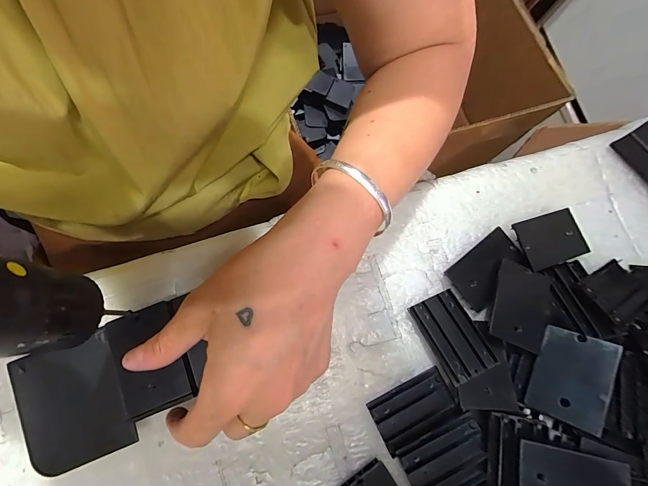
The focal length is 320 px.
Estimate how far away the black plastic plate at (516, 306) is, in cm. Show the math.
Opposite edges: (528, 269), (515, 345)
Physical span ≈ 5.3 cm
Span in pixels = sqrt((528 - 515)^2 + (345 - 269)^2) = 77 px
Depth = focal length * physical span / span in pixels = 320 * 5.3 / 77 = 22.0 cm
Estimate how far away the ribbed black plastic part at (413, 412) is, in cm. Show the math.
Opposite edges: (378, 431), (449, 390)
Physical span ≈ 5.4 cm
Span in pixels = sqrt((449 - 378)^2 + (431 - 390)^2) = 82 px
Depth = focal length * physical span / span in pixels = 320 * 5.4 / 82 = 21.1 cm
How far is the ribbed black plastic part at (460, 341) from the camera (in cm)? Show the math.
Opposite edges: (433, 295), (481, 372)
Physical span ≈ 6.1 cm
Span in pixels = sqrt((481 - 433)^2 + (372 - 295)^2) = 91 px
Depth = focal length * physical span / span in pixels = 320 * 6.1 / 91 = 21.5 cm
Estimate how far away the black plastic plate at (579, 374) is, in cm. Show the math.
Opposite edges: (587, 336), (562, 422)
Physical span ≈ 5.5 cm
Span in pixels = sqrt((587 - 562)^2 + (422 - 336)^2) = 90 px
Depth = focal length * physical span / span in pixels = 320 * 5.5 / 90 = 19.6 cm
